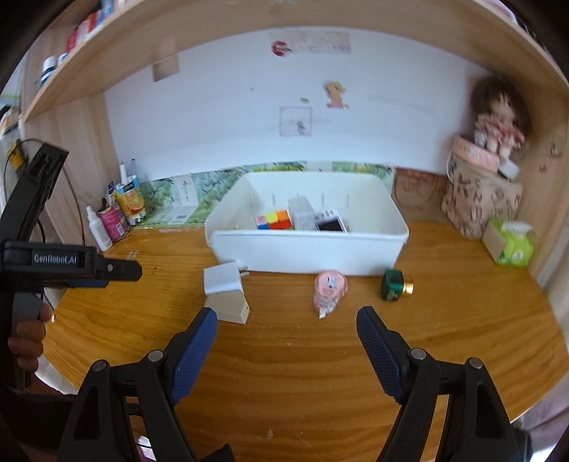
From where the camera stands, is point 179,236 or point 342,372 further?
point 179,236

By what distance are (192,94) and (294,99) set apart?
24.2 centimetres

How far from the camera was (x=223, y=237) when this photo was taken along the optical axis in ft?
0.992

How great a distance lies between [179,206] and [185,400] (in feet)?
1.739

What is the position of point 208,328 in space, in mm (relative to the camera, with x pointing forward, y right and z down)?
(97, -38, 38)

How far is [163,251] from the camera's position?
41.4 centimetres

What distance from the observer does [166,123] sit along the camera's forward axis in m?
0.427

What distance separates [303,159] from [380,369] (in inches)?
18.39

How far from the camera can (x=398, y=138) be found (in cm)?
40.1

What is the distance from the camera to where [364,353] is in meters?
0.226

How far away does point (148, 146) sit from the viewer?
46.5cm

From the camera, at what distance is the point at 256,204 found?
0.514 metres

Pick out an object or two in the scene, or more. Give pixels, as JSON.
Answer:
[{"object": "patterned bag", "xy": [477, 199]}, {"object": "doll", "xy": [498, 117]}]

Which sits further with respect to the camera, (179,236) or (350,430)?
(179,236)

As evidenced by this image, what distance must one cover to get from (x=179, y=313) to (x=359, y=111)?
510 millimetres

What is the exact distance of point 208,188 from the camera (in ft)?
1.756

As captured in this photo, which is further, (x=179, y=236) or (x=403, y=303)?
(x=179, y=236)

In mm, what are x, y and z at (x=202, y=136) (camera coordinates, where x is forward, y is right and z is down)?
(449, -207, -278)
